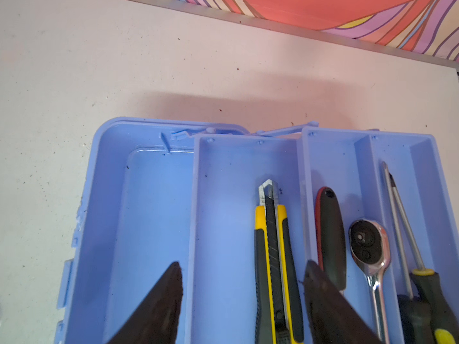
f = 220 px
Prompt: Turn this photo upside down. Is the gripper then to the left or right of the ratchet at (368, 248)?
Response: right

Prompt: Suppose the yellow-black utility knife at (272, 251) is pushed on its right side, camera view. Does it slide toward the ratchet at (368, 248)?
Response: no

